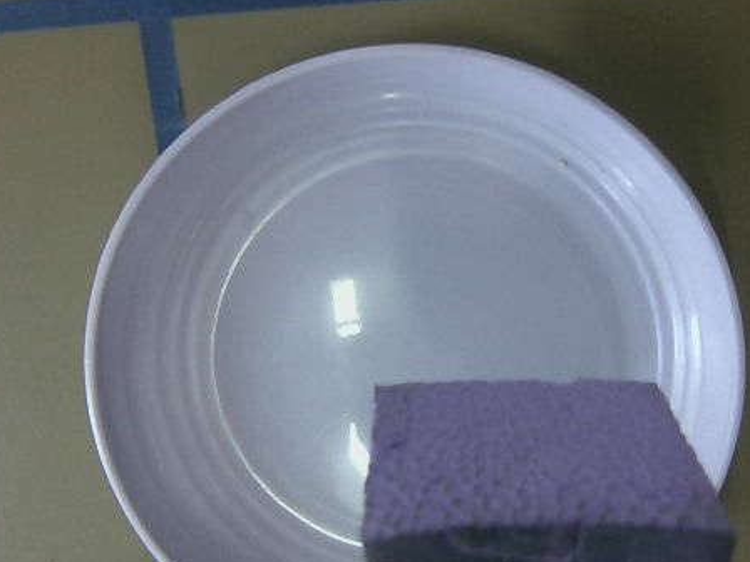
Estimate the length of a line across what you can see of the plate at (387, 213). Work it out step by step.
Physical size ≈ 19.2 cm
Opposite edges: (96, 434), (695, 201)
Size in the image = √((695 − 96)² + (434 − 201)²) = 643 px
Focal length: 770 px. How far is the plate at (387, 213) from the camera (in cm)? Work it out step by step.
Depth = focal length × physical size / size in the image = 770 × 19.2 / 643 = 23.0 cm
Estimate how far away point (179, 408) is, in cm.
24.8
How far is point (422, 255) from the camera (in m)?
0.247
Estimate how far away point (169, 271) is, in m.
0.236
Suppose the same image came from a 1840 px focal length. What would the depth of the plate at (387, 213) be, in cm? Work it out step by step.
Depth = focal length × physical size / size in the image = 1840 × 19.2 / 643 = 54.9 cm
